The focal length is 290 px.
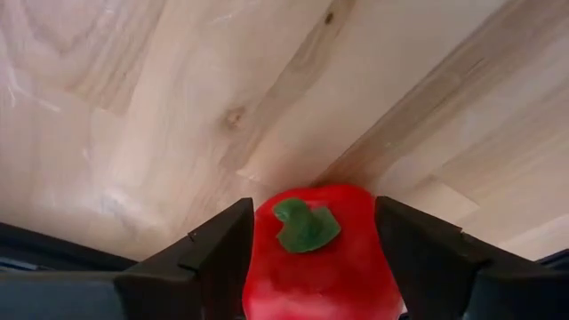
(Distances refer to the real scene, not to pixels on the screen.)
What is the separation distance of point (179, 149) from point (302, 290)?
8.7 cm

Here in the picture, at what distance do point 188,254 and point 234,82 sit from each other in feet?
0.24

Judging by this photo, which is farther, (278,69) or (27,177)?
(27,177)

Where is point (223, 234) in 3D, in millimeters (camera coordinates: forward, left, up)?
(74, 16, -18)

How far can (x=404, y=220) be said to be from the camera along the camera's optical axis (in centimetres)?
8.3

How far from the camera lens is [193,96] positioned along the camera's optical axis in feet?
0.40

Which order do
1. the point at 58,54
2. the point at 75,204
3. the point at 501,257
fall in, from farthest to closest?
the point at 75,204 → the point at 58,54 → the point at 501,257

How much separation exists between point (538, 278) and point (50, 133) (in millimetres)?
181

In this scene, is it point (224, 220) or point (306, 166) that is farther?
point (306, 166)

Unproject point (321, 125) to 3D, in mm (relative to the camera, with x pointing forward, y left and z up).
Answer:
(129, -15, 17)

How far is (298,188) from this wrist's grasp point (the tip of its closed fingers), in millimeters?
49

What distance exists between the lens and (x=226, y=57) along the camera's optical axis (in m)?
0.11

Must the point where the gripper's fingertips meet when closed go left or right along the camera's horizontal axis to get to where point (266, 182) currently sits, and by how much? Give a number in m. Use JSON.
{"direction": "left", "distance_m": 0.021}

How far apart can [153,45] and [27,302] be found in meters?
0.09

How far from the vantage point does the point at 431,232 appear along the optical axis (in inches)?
2.90

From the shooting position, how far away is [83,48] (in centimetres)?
10.7

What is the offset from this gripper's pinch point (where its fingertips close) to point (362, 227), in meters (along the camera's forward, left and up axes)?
(0.012, -0.022, -0.008)

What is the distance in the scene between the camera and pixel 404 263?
8.5 cm

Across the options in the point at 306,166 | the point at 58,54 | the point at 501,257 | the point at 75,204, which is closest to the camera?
the point at 501,257

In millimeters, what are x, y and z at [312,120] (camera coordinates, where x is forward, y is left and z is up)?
(127, -11, 19)

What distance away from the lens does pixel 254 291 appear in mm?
113

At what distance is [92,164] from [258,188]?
3.47 inches

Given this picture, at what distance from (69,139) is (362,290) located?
14.9cm

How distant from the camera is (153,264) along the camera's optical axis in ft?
0.20

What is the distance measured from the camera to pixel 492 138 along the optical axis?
0.13m

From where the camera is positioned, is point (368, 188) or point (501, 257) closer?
point (501, 257)

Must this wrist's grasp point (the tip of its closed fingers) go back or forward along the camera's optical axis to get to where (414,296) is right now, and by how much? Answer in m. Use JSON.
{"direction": "back", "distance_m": 0.030}
